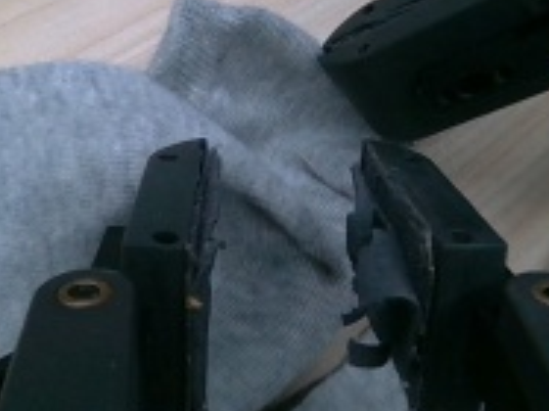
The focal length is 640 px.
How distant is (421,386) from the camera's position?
7.7 cm

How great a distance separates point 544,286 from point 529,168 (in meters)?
0.09

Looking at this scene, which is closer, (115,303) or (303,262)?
(115,303)

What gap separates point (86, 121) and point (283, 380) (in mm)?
50

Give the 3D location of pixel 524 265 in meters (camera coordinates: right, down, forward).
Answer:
(0.051, 0.012, 0.137)

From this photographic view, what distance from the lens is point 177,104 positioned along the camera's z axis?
0.352 ft

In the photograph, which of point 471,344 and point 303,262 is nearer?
point 471,344

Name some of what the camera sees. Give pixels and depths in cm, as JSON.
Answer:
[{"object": "unlabelled grey sock", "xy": [51, 121], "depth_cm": 9.6}]

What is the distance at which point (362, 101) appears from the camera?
12.4 centimetres

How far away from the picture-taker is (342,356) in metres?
0.11

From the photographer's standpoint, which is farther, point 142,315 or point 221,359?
point 221,359

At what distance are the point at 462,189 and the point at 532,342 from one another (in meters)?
0.08

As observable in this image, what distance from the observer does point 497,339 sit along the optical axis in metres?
0.07

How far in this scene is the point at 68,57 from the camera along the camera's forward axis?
15.2 cm

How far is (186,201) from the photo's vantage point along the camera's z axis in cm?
8.1

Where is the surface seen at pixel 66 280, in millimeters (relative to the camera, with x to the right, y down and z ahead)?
(-23, 8, 70)

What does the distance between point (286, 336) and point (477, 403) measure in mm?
34

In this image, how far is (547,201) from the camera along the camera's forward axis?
145mm
